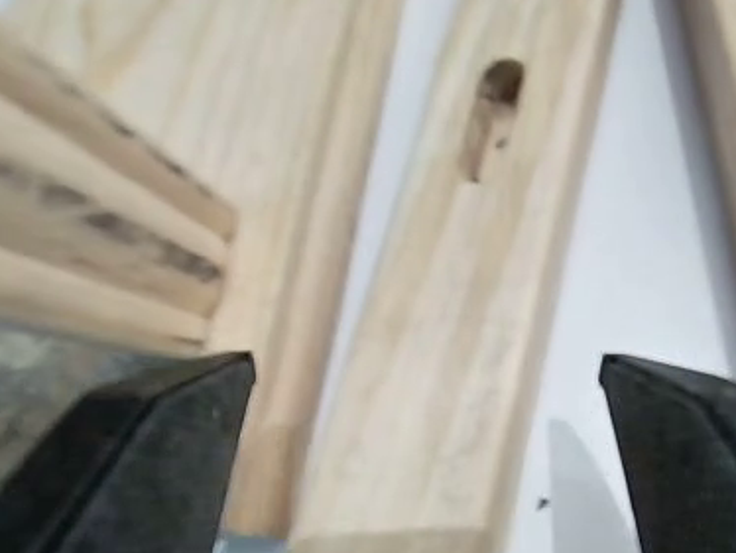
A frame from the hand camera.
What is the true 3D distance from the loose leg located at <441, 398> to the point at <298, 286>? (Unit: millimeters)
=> 46
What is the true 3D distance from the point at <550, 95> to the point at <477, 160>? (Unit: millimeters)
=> 20
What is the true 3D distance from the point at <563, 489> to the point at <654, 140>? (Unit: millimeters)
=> 80
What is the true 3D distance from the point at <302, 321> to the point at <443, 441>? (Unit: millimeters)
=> 46
